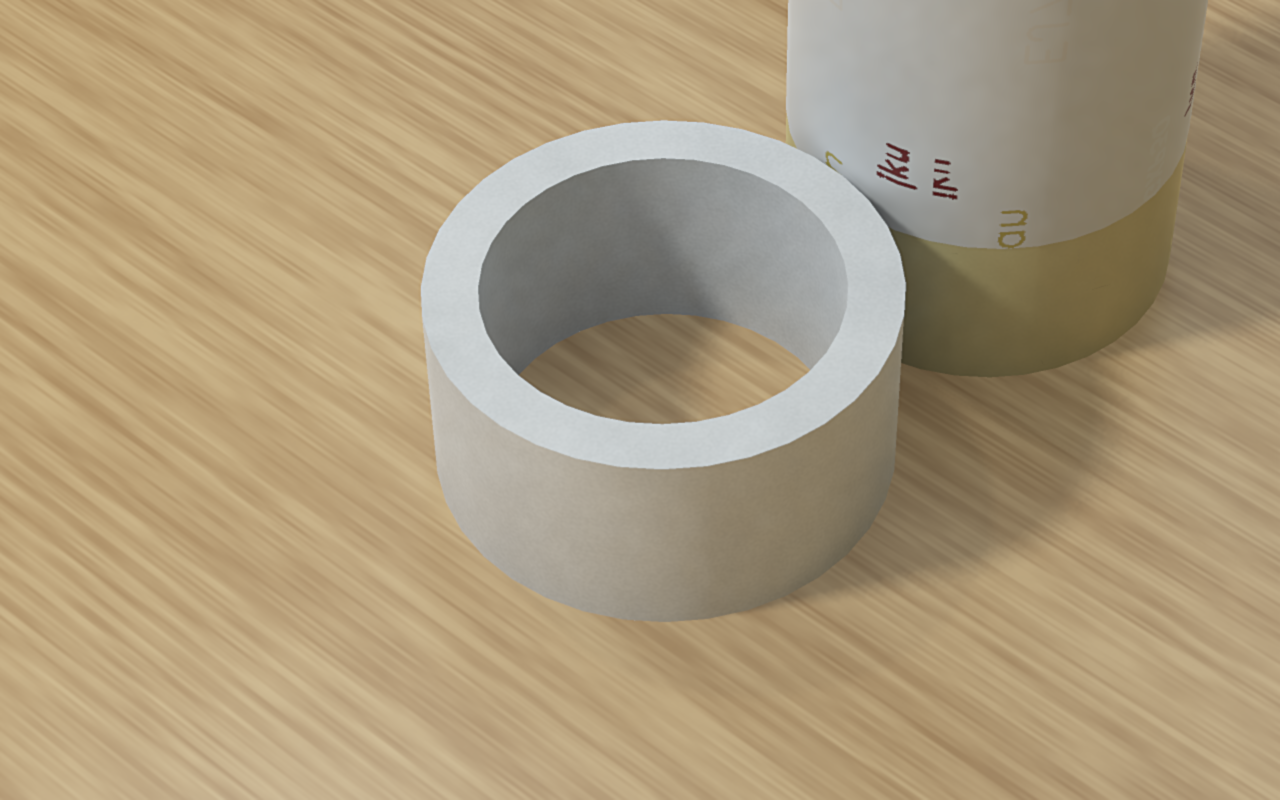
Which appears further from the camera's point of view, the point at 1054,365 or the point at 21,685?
the point at 1054,365

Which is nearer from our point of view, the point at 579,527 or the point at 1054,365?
the point at 579,527

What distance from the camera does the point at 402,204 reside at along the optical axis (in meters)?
0.749

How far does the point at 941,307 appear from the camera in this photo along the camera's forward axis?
0.695 meters

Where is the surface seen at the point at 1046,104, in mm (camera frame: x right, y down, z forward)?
(82, -59, 650)

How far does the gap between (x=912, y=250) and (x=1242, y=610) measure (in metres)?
0.102

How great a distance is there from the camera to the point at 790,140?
706mm

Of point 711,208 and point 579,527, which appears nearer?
point 579,527

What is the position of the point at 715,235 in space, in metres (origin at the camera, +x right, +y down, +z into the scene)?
(0.016, -0.036, 0.703)

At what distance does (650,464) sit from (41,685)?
0.441ft

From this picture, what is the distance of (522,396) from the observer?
2.109 ft

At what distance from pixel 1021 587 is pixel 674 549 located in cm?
7.6

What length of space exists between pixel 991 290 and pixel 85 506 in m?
0.199

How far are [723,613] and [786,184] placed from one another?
92mm

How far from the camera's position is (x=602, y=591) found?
2.167 ft

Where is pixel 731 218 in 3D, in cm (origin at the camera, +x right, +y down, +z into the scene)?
(2.0, -3.9, 69.7)

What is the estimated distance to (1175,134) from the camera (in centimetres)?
68.3

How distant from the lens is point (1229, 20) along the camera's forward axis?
787mm

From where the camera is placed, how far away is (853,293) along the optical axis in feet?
2.167

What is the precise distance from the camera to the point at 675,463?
630mm

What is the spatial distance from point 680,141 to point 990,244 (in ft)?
0.230
